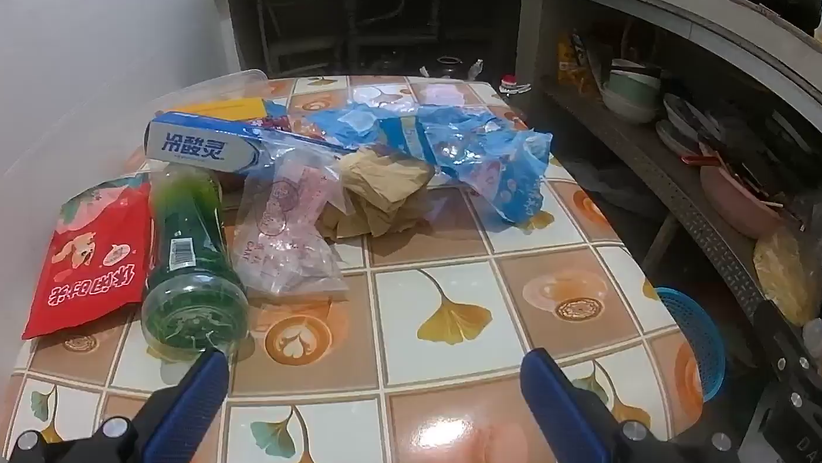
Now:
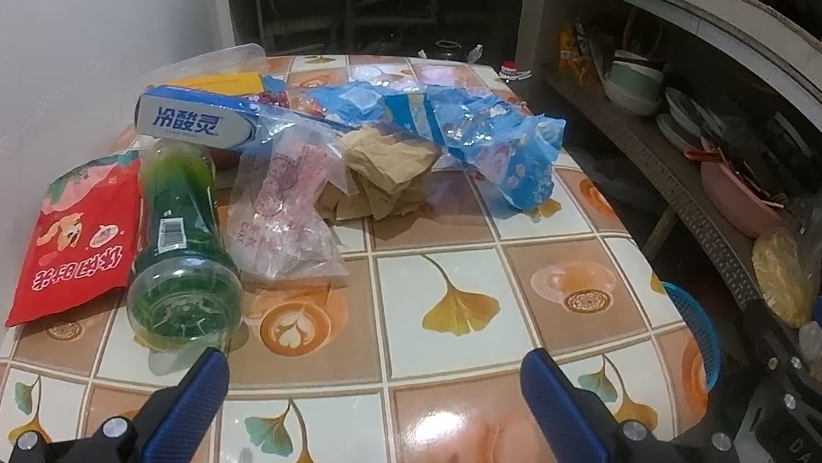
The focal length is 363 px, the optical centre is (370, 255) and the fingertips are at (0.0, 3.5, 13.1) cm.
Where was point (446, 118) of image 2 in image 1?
[439, 138]
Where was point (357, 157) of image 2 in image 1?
[354, 178]
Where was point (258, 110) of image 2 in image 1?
[261, 135]
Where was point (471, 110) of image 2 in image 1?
[461, 129]
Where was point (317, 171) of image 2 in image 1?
[317, 192]
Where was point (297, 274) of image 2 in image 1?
[300, 289]
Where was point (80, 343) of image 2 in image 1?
[95, 355]
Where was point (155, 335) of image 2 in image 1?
[168, 347]
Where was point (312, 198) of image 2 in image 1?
[313, 218]
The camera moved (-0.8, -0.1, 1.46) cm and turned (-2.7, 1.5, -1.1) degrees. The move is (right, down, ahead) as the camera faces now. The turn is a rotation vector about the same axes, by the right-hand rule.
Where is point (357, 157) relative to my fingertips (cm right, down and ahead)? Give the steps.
In image 1: (354, 178)
Lens distortion: small
Without the rotation = (354, 178) rotated by (2.7, -1.5, 1.1) degrees = (346, 159)
Shift in x = 346 − 357 = -11 px
Pixels from centre = 346 − 370 = -24 px
Depth = (focal length × move right − pixels from centre × move ahead) / shift = (363 × (-0.8) − (-24) × 1.46) / (-11) = (-290.4 − (-35.04)) / (-11) = -255.36 / (-11) = 23.2 cm
Right of the camera ≈ -0.9 cm
Down from the camera ≈ -6.4 cm
From the fingertips = (right, down, depth) − fingertips = (-0.9, -6.4, 23.2) − (0.0, 3.5, 13.1) = (-0.9, -9.9, 10.1) cm
Would the fingertips close on that exact spot? no
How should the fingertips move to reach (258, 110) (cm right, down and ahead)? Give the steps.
In image 1: (261, 135)
Lens distortion: too large to triangulate
Estimated depth ≈ 25.9 cm
Right of the camera ≈ -8.8 cm
Down from the camera ≈ -11.3 cm
From the fingertips = (right, down, depth) − fingertips = (-8.8, -11.3, 25.9) − (0.0, 3.5, 13.1) = (-8.8, -14.8, 12.8) cm
Would the fingertips close on that exact spot? no
